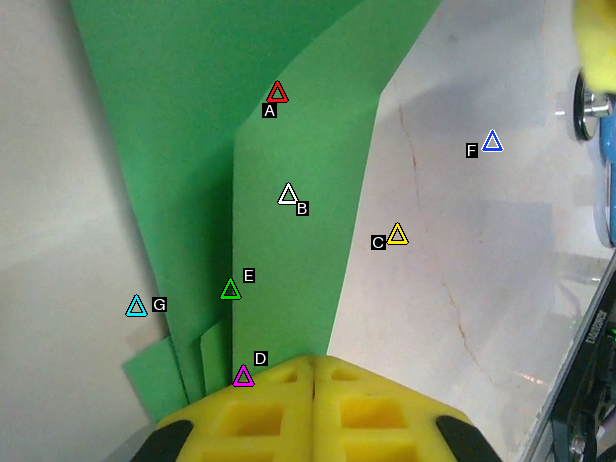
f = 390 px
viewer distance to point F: 15.7 centimeters
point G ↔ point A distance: 4.4 centimeters
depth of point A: 6.9 centimeters
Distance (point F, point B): 11.8 centimeters
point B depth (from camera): 7.4 centimeters
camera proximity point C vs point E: Point E
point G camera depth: 6.7 centimeters
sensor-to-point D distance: 7.6 centimeters
